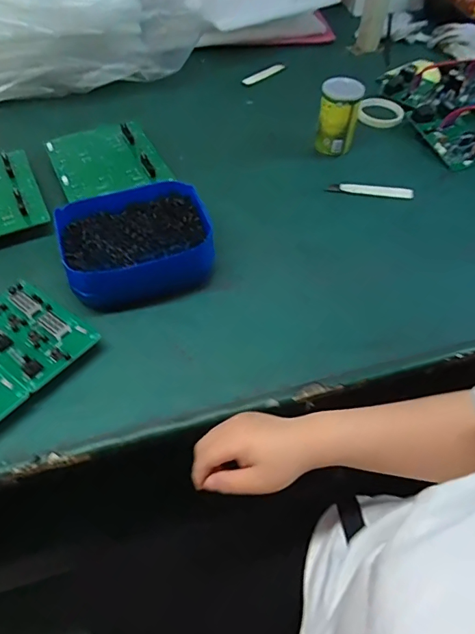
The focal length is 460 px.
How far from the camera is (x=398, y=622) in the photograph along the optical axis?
249 millimetres

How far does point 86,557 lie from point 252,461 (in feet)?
2.06

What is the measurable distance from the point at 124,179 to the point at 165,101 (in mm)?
328

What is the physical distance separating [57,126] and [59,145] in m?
0.09

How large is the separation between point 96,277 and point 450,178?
0.63 meters

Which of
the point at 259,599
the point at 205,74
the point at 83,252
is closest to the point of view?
the point at 83,252

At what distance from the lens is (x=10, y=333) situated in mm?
555

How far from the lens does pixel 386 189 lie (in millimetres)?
771

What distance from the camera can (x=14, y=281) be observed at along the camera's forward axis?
0.61 m

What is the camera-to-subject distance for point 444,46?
115.4 cm

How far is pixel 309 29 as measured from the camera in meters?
1.15

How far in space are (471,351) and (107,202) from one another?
52.7 centimetres

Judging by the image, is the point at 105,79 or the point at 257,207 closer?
the point at 257,207

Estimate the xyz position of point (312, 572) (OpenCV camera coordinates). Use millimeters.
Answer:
(79, 268, 481)

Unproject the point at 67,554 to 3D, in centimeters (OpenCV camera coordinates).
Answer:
(-31.8, 44.5, 85.7)

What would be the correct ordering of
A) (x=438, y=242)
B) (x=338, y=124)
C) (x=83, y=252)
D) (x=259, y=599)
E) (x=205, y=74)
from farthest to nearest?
(x=205, y=74) > (x=259, y=599) > (x=338, y=124) > (x=438, y=242) > (x=83, y=252)

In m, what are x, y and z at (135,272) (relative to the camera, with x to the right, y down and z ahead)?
(-0.123, -0.054, 0.552)

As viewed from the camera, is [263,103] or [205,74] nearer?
[263,103]

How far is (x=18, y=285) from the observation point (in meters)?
0.61

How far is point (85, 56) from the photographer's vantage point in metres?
0.90

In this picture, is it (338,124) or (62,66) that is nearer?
(338,124)

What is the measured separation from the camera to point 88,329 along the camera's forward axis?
0.56 metres

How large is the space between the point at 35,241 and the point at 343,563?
558 millimetres
